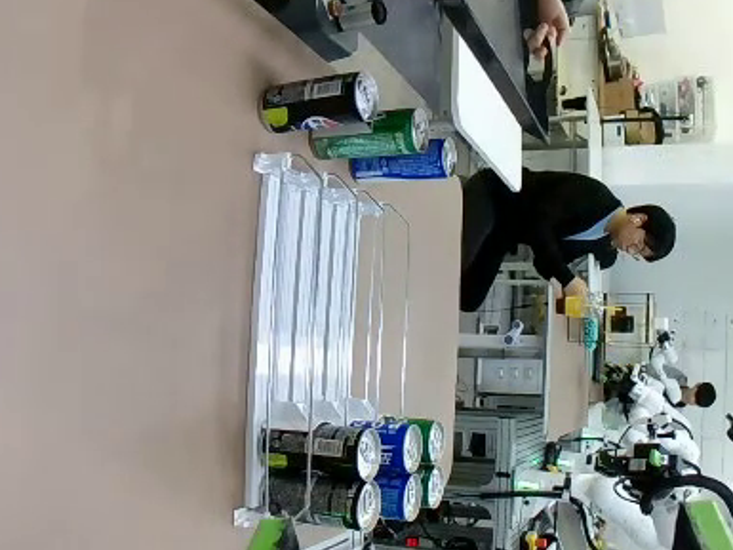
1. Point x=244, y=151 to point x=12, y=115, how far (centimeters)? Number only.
27.7
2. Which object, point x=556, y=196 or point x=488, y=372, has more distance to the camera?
point x=488, y=372
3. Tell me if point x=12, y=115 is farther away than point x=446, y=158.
No.
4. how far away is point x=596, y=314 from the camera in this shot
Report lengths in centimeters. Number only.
279.1
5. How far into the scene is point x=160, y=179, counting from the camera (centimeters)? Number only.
56.8
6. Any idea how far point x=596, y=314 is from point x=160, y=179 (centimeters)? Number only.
251.2
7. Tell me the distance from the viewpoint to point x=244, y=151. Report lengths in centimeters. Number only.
67.4
